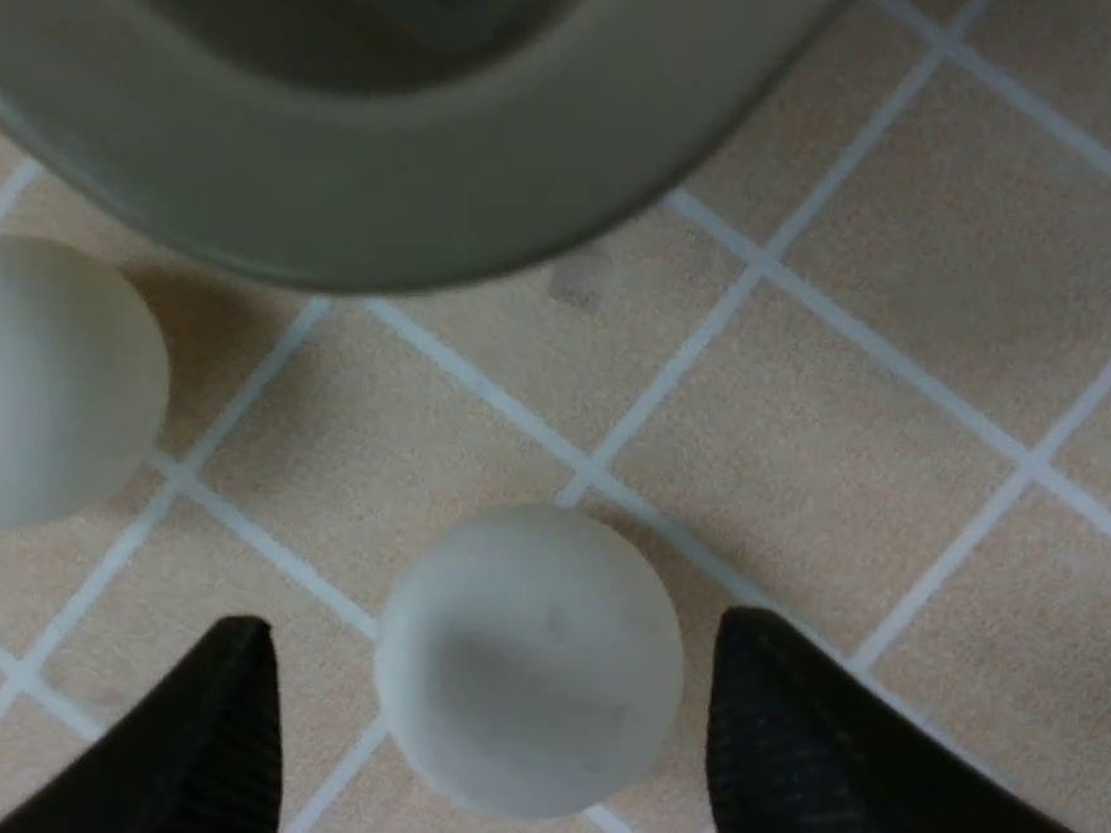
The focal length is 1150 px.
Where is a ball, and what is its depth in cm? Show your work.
Pixel: (9, 365)
Edge pixels: (6, 236), (6, 527)
Span in the image = 527 - 236 = 291 px
Physical span: about 3.7 cm
Distance = focal length * physical span / span in the image = 1150 * 3.7 / 291 = 14.6 cm
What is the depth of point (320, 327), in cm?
17.6
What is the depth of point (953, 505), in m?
0.17
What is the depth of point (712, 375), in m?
0.17
